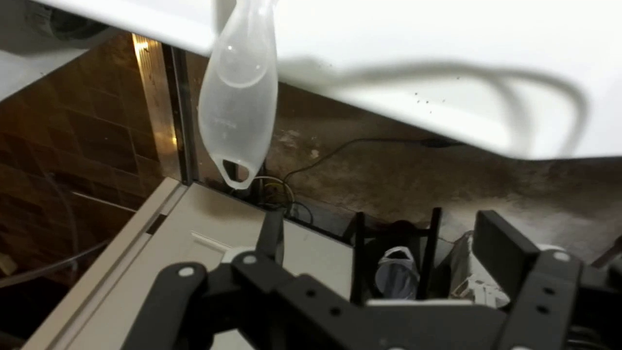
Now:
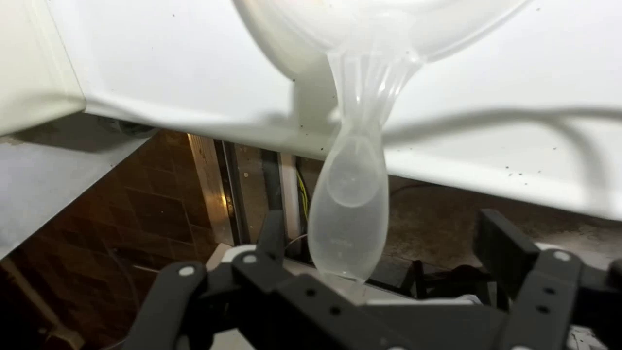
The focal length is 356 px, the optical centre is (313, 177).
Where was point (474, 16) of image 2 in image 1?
out of view
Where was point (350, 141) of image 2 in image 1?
[243, 21]
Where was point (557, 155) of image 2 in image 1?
[459, 85]
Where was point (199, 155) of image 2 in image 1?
[149, 81]
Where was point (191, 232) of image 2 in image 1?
[136, 162]
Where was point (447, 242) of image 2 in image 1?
[390, 197]
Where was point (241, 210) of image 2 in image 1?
[191, 145]
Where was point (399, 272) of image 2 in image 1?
[342, 222]
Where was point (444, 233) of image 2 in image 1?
[388, 189]
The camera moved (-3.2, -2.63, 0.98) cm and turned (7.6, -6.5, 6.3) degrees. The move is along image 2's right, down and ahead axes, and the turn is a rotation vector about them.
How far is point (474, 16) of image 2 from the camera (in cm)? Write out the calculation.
Same point in image 1: out of view, so can't triangulate
Estimated depth ≈ 18.1 cm
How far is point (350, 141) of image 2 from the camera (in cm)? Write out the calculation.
Same point in image 1: (243, 21)
Lens distortion: small
Corrected for the turn = (243, 21) rotated by (-7.6, 6.5, -6.3) degrees = (273, 82)
Disparity in x = 273 - 350 = -77 px
Pixels from centre = 273 - 313 = -40 px
Depth = (focal length × move right - pixels from centre × move ahead) / disparity = (356 × (-3.2) - (-40) × 0.98) / (-77) = (-1139.2 - (-39.2)) / (-77) = -1100 / (-77) = 14.3 cm
